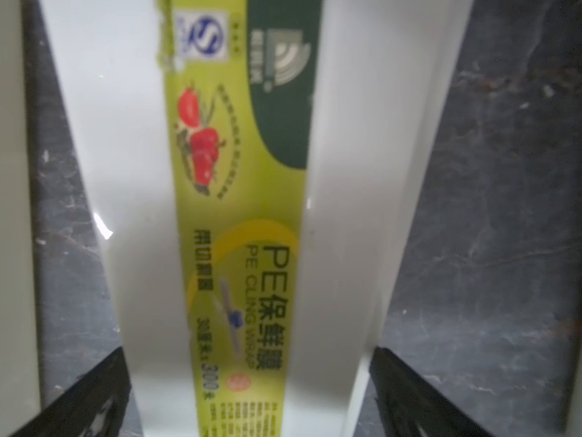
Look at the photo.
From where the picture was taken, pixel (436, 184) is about 98 mm away.
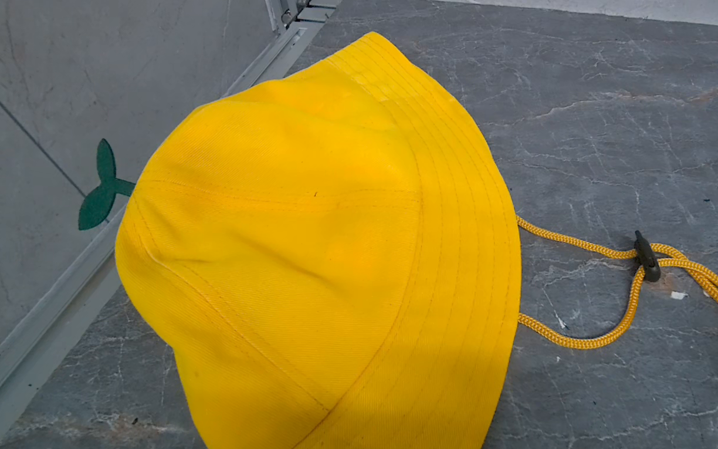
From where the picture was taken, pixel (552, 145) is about 234 mm away.
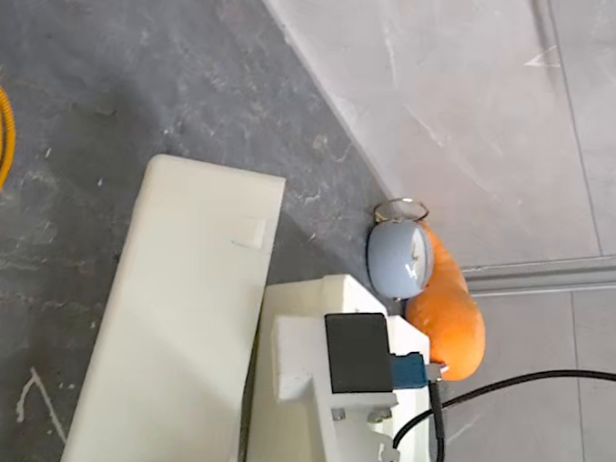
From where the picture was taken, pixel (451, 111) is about 729 mm away.
